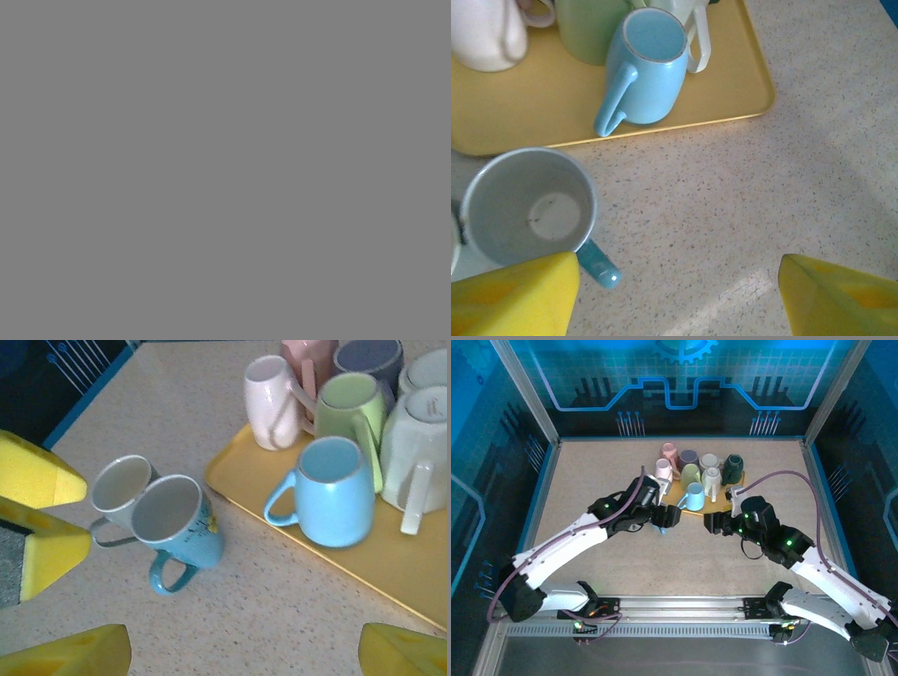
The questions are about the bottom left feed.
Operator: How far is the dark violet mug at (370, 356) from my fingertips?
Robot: 375 mm
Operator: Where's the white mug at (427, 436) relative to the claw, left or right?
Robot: right
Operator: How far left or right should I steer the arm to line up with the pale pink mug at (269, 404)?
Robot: right: 34 mm
